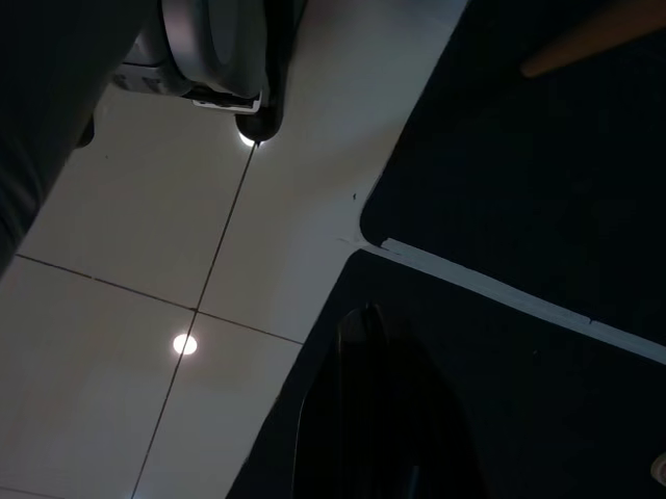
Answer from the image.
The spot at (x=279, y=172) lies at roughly 592 mm from the camera.
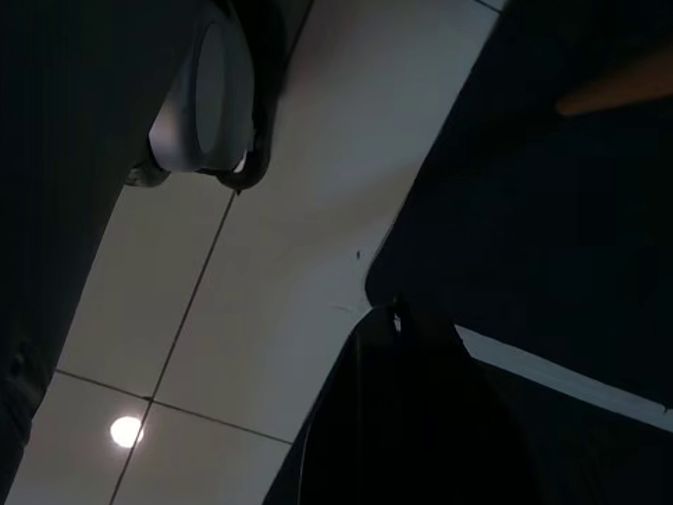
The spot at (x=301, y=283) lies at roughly 655 mm from the camera.
